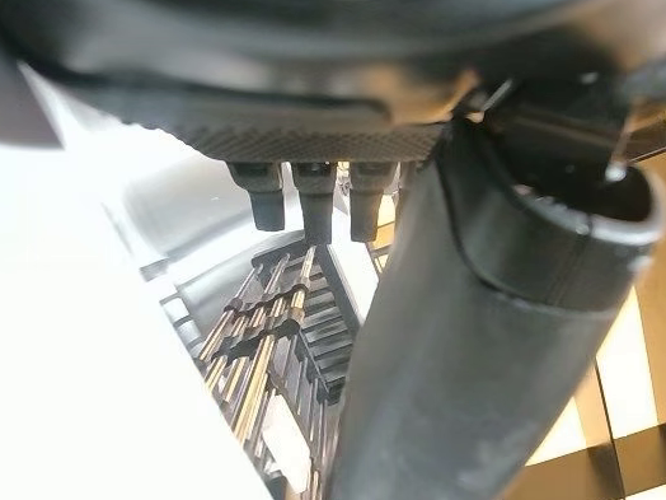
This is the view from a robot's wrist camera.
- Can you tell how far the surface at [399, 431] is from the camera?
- Approximately 0.068 meters
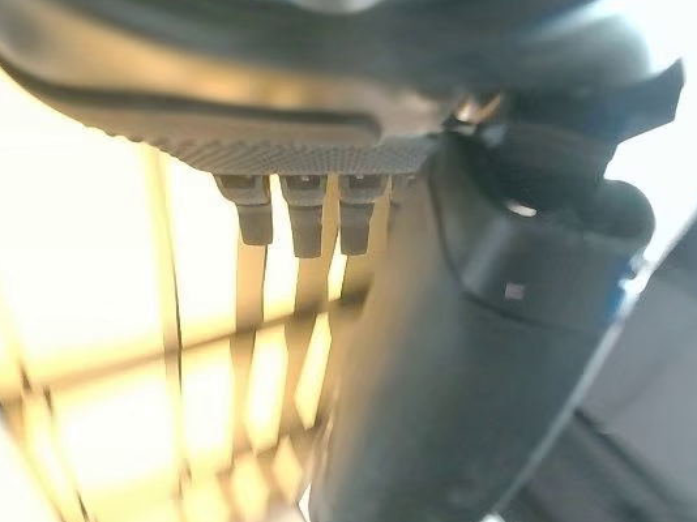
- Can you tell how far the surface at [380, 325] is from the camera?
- Approximately 0.063 meters
